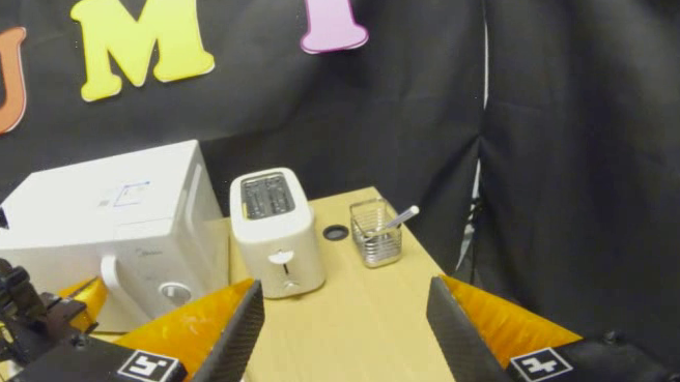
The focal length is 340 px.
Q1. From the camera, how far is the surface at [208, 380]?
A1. 0.075 m

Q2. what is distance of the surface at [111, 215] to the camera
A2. 0.368 m

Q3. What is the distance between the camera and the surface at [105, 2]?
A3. 0.519 m

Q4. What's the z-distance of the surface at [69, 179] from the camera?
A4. 0.476 m

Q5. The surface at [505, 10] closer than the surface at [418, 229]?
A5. yes

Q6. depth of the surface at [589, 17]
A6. 0.427 m

